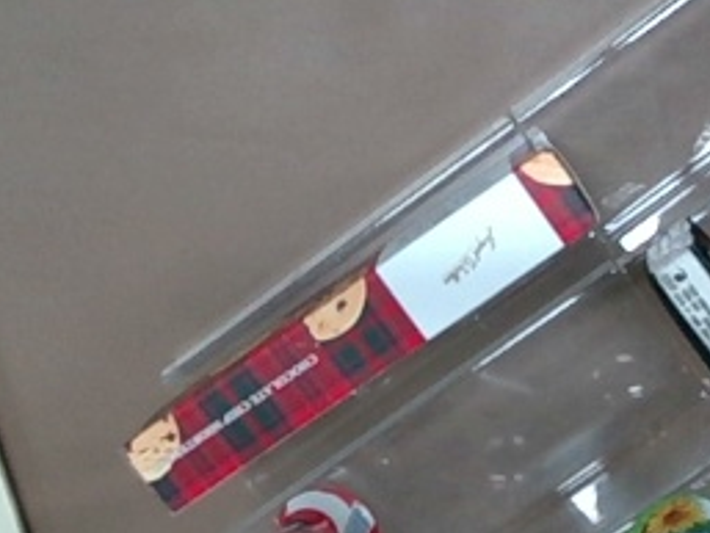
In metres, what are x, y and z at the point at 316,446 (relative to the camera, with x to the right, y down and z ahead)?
(-0.020, 0.099, 0.596)

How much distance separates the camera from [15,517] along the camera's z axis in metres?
0.628

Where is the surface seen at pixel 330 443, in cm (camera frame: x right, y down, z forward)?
(-1.2, 9.8, 59.5)

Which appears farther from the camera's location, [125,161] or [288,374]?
[125,161]

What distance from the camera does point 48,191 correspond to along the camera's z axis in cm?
60.2

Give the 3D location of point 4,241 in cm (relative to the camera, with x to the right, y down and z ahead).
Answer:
(-19.2, -1.4, 61.0)

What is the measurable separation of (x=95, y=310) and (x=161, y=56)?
145 millimetres

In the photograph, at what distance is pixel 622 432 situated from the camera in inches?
22.50

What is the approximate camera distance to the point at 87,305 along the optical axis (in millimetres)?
608

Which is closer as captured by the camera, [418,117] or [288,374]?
[288,374]

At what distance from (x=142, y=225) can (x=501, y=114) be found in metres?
0.205

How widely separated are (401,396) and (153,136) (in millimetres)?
195

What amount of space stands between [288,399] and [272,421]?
1.3 cm

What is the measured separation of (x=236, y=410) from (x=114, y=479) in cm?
16.7

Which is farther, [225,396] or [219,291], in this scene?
[219,291]

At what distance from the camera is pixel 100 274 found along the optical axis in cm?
60.4

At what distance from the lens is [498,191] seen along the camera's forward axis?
45.4 cm

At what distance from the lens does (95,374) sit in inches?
24.13

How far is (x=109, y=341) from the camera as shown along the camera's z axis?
609mm

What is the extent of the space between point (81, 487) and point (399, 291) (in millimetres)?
260

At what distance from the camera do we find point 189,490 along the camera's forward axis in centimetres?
49.7
